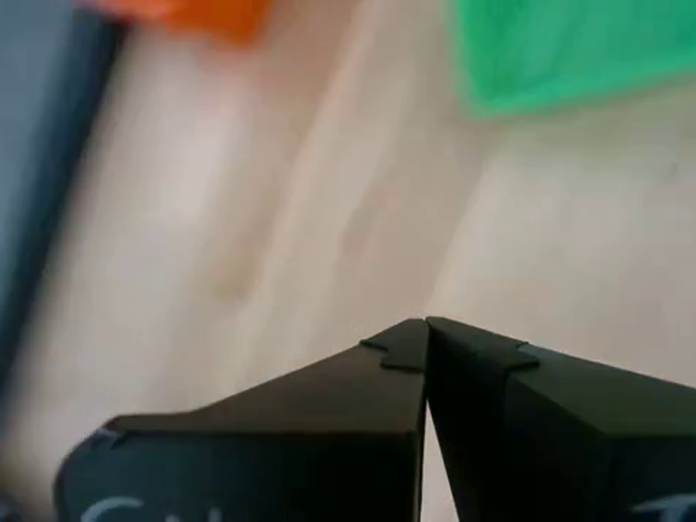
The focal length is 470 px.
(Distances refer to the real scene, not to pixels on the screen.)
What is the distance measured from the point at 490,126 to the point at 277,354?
17.1cm

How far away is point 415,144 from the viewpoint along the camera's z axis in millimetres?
252

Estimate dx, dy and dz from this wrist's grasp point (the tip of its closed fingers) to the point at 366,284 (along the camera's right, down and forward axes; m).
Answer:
(-0.007, -0.007, 0.149)

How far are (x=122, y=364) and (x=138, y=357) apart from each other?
0.01 meters

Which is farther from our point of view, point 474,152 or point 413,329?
point 474,152

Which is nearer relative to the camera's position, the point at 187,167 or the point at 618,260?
the point at 618,260

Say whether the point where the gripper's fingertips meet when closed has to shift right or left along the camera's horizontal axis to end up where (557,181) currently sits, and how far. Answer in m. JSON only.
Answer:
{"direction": "right", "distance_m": 0.086}

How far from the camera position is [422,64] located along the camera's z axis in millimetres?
253

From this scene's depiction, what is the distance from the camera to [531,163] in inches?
9.06

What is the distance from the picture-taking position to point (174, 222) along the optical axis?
0.996 feet

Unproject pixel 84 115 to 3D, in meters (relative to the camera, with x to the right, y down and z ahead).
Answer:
(-0.175, -0.097, 0.324)

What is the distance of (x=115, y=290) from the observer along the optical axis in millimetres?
317

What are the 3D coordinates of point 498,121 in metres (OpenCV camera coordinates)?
(0.077, -0.072, 0.237)

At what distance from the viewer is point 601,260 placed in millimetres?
217

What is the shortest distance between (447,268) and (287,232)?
95 mm

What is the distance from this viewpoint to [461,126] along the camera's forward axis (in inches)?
9.59

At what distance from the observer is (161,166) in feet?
1.01

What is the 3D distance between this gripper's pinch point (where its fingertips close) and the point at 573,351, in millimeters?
146

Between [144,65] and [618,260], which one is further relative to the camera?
[144,65]

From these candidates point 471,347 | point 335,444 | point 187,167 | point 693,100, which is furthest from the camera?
point 187,167

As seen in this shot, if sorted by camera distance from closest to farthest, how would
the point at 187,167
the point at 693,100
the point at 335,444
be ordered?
1. the point at 335,444
2. the point at 693,100
3. the point at 187,167

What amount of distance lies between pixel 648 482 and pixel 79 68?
0.37m

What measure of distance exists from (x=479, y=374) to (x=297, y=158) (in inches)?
8.79

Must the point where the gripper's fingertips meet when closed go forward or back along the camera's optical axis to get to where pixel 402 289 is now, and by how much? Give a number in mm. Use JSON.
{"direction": "forward", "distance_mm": 142}

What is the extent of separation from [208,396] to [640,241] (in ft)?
0.82

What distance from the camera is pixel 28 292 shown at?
339 millimetres

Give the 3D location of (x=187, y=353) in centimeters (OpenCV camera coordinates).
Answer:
(-9.8, 5.7, 29.4)
